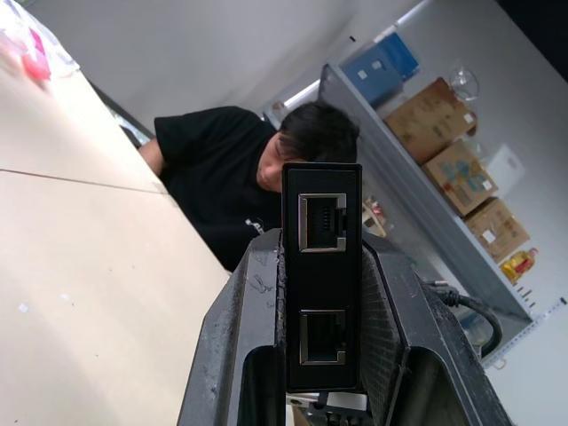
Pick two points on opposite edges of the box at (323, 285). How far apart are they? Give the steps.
True size ~ 5.5 cm
Edges: (322, 163), (324, 390)
Size in the image = sqrt((324 - 322)**2 + (390 - 163)**2) = 227 px
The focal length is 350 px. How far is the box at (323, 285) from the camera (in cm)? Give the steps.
Depth = focal length * true size / size in the image = 350 * 5.5 / 227 = 8.5 cm
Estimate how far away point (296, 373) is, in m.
0.083
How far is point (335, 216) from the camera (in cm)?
8.4
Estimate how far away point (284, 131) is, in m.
0.839
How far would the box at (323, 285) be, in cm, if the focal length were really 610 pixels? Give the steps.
Depth = focal length * true size / size in the image = 610 * 5.5 / 227 = 14.8 cm
